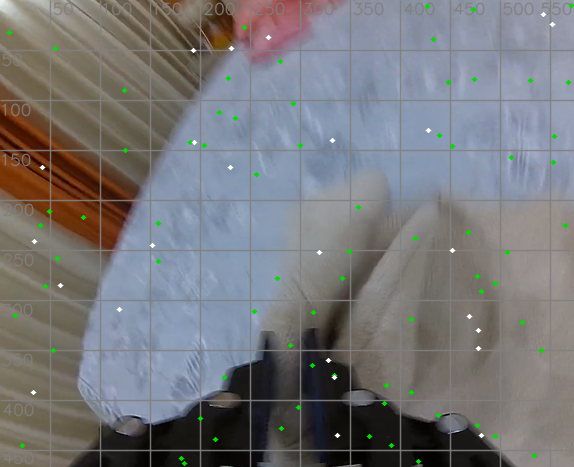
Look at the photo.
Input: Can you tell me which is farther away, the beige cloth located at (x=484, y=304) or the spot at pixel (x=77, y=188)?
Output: the spot at pixel (x=77, y=188)
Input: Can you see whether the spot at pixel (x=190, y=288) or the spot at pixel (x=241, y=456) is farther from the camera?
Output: the spot at pixel (x=190, y=288)
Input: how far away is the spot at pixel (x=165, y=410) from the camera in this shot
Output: approx. 37.2 centimeters
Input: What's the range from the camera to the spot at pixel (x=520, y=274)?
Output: approx. 19.2 centimeters
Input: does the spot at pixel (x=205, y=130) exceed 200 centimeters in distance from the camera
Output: no
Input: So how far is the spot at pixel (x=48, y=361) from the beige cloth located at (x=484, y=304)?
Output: approx. 147.3 centimeters
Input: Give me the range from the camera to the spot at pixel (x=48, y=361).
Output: approx. 91.9 centimeters
